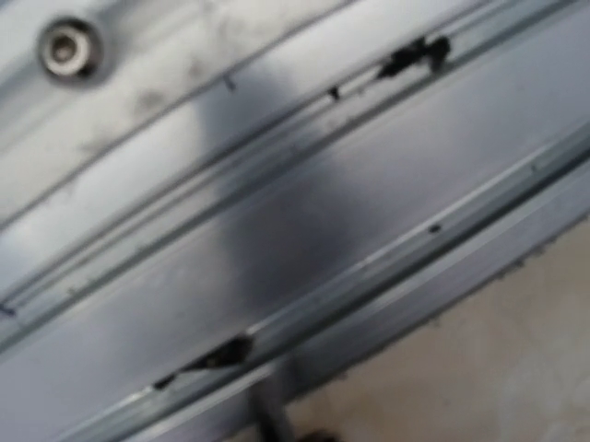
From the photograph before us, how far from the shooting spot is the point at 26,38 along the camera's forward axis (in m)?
0.066

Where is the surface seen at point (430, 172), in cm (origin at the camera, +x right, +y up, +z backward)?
(2.5, 0.9, -8.2)

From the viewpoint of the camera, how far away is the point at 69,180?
0.073 meters

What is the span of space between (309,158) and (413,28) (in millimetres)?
28

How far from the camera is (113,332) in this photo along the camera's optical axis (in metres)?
0.083

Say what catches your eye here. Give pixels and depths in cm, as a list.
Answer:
- thin dark rod [274,419]: 8.7 cm

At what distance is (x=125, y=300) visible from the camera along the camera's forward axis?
3.21 inches

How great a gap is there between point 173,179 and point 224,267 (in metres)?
0.018

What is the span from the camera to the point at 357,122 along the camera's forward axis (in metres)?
0.078

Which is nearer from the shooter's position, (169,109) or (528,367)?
(169,109)

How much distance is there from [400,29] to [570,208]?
0.051 metres

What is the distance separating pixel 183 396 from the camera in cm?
8.9

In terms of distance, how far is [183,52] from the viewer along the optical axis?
70 mm

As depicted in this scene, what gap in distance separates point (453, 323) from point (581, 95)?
0.052 meters

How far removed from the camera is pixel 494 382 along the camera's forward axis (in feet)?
0.320

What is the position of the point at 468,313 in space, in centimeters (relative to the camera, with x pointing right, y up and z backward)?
(3.6, -1.9, -9.1)

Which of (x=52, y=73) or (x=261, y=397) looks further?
(x=261, y=397)

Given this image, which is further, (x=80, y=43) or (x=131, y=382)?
(x=131, y=382)
